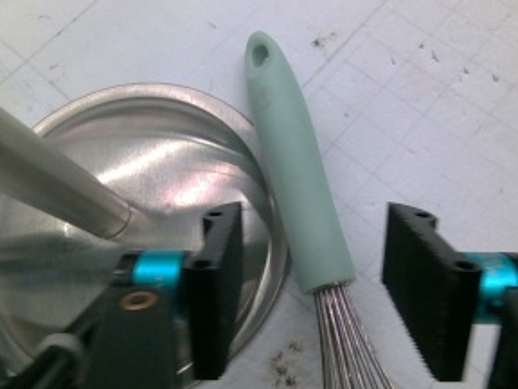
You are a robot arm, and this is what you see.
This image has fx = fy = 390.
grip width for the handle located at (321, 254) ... 23 millimeters
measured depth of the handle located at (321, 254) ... 151 millimeters
